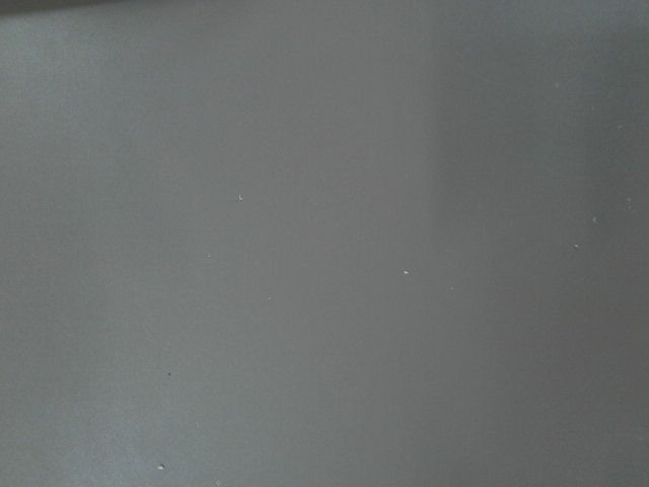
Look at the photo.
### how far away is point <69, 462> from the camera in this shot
About 0.307m

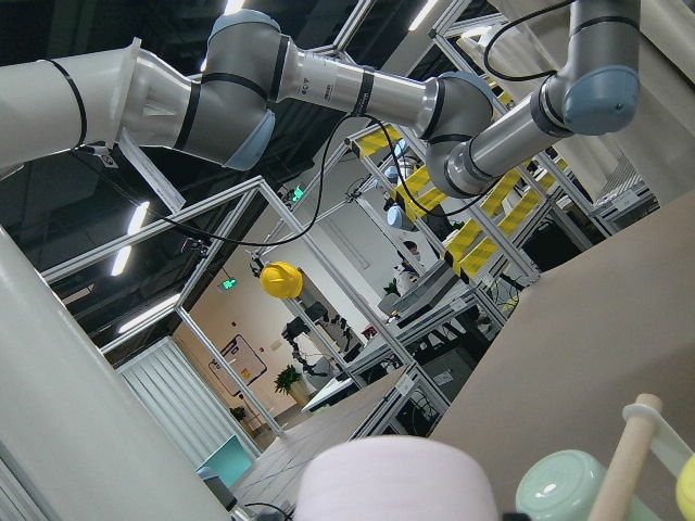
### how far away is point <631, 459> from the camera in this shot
About 0.251m

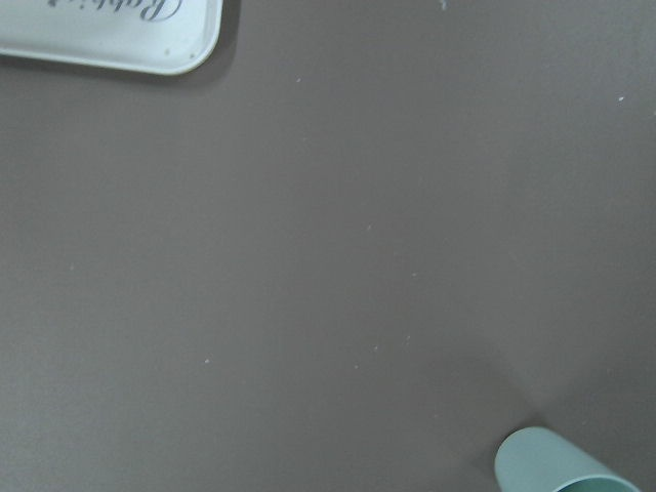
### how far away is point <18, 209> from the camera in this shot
About 0.329m

